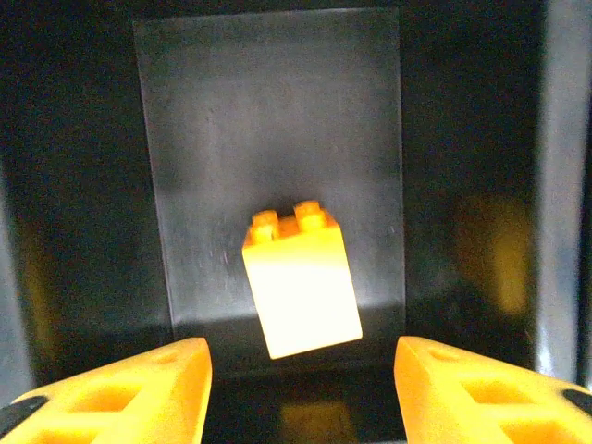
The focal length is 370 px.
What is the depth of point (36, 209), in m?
0.08
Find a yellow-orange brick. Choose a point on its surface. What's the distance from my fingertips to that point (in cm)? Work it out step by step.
Where the fingertips would meet: at (302, 356), depth ≈ 9.4 cm
Yellow-orange brick: at (301, 282), depth ≈ 11.3 cm
Forward = object depth − fingertip depth = 11.3 − 9.4 = 1.9 cm
Right of the fingertips ≈ 0.0 cm
Down from the fingertips ≈ -1.6 cm
Total distance = √(forward² + right² + down²) = √(1.9² + 0.0² + (-1.6)²) = 2.5 cm
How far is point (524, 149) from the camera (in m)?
0.08
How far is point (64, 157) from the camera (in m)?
0.10
